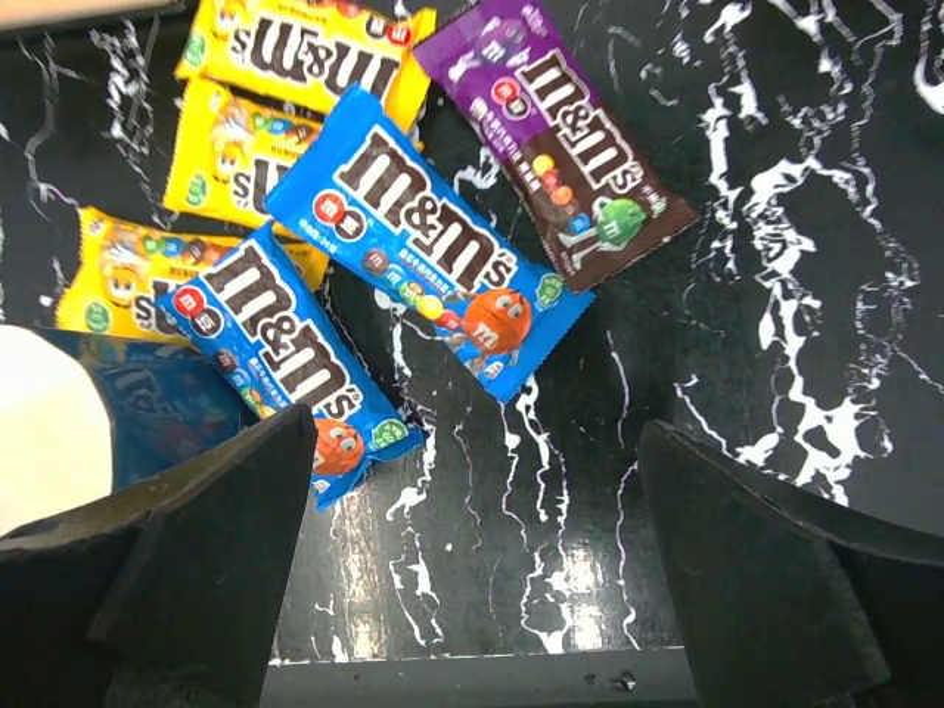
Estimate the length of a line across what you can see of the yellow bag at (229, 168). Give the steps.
Actual size ≈ 5.8 cm
Edges: (211, 218), (255, 104)
Size in pixels = √((255 − 211)² + (218 − 104)²) = 122 px
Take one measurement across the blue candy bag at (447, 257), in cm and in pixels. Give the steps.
Actual size ≈ 13.4 cm
Edges: (311, 147), (554, 344)
Size in pixels = √((554 − 311)² + (344 − 147)²) = 313 px
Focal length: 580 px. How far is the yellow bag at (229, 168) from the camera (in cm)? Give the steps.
Distance = focal length × actual size ÷ size in pixels = 580 × 5.8 ÷ 122 = 27.6 cm
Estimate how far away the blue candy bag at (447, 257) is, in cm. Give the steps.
Distance = focal length × actual size ÷ size in pixels = 580 × 13.4 ÷ 313 = 24.8 cm
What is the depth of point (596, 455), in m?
0.269
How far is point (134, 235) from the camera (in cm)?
27.5
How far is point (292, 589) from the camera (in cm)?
28.6
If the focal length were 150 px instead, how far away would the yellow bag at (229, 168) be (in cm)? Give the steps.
Distance = focal length × actual size ÷ size in pixels = 150 × 5.8 ÷ 122 = 7.1 cm
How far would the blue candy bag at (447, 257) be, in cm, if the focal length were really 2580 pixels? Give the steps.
Distance = focal length × actual size ÷ size in pixels = 2580 × 13.4 ÷ 313 = 110.5 cm
